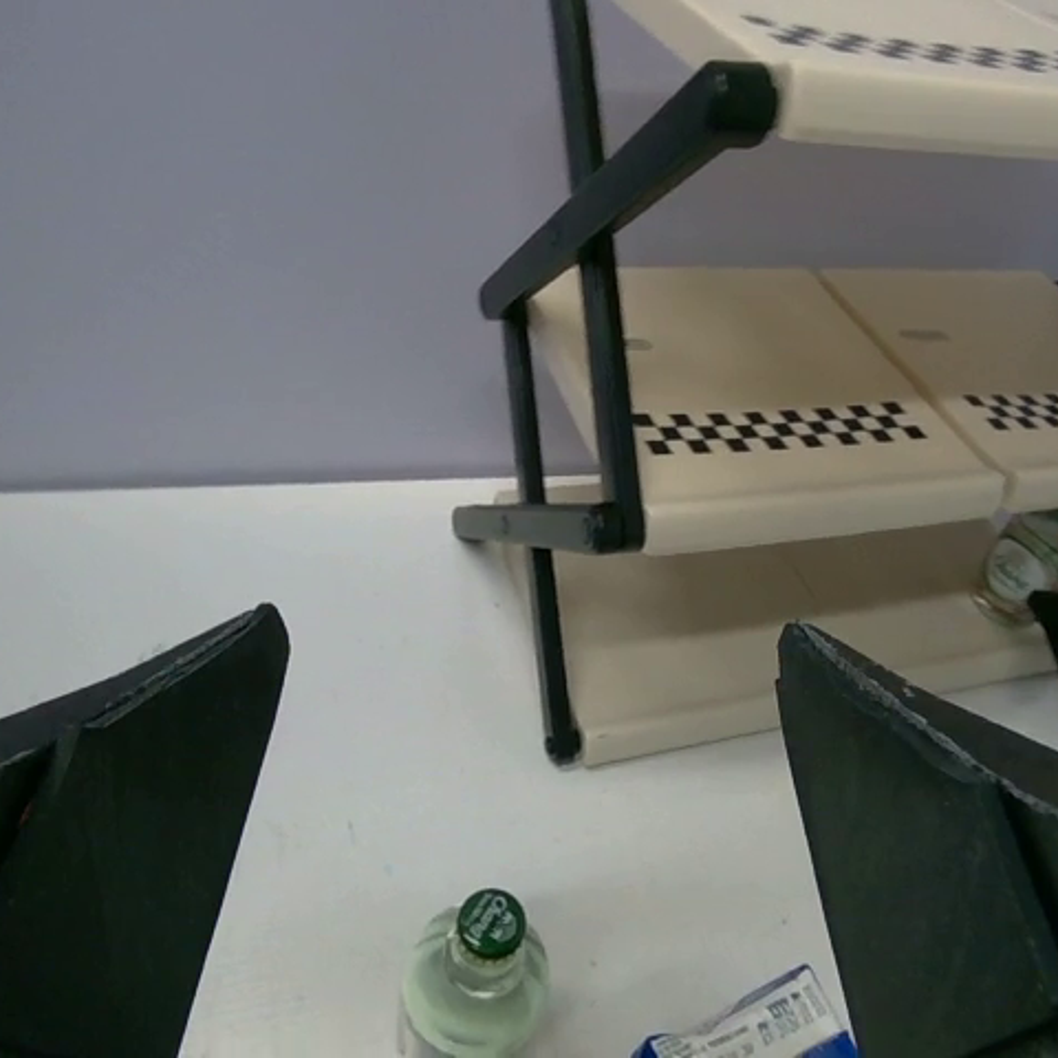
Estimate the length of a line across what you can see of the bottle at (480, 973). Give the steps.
Real size: about 5.7 cm
Opposite edges: (408, 973), (547, 973)
Size in pixels = 547 - 408 = 139 px
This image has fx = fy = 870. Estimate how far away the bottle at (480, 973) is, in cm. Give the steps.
Depth = focal length * real size / size in pixels = 870 * 5.7 / 139 = 35.7 cm
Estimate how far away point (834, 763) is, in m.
0.118
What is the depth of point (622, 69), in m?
0.562
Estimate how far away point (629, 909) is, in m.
0.516
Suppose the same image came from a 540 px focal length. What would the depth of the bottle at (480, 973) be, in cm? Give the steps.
Depth = focal length * real size / size in pixels = 540 * 5.7 / 139 = 22.1 cm
